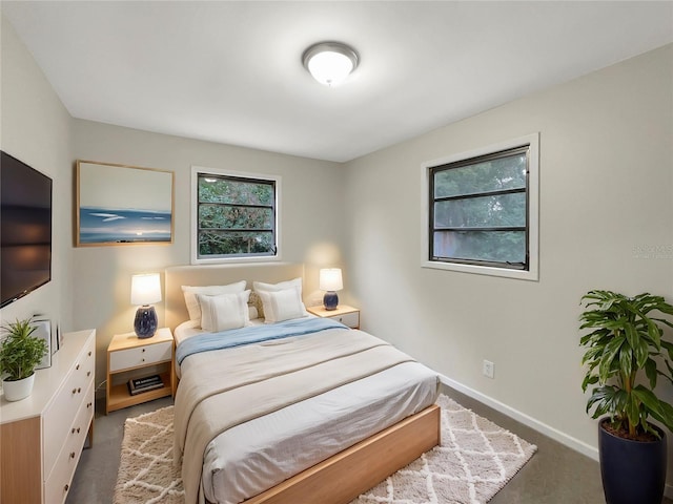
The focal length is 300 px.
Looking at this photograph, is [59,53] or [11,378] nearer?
[11,378]

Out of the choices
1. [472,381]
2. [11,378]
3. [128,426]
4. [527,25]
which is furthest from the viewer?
[472,381]

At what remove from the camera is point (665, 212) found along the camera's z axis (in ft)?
5.66

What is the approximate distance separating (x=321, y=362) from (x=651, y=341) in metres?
1.89

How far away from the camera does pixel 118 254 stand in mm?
2898

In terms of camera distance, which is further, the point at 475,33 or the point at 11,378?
the point at 475,33

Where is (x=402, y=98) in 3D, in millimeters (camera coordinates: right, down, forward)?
(509, -1194, 2342)

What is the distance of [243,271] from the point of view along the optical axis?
137 inches

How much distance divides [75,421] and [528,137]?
3.50 metres

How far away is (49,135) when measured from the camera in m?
2.07

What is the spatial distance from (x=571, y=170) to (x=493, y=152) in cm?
63

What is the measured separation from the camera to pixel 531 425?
2332 millimetres

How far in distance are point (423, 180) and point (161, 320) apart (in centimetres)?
308

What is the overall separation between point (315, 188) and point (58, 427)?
338 centimetres

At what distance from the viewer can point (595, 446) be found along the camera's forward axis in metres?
2.00

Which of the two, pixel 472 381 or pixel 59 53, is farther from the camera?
pixel 472 381

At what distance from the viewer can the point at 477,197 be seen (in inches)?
111

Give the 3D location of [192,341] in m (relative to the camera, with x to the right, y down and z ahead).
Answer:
(-1.20, 0.75, 2.52)

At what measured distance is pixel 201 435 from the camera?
4.89 feet

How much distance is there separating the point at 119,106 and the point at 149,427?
8.45 feet

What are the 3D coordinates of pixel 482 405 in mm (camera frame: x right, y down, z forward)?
(1275, 1349, 2646)

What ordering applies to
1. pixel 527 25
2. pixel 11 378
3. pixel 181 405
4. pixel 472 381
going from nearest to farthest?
pixel 11 378
pixel 527 25
pixel 181 405
pixel 472 381

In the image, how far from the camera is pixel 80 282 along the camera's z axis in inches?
108
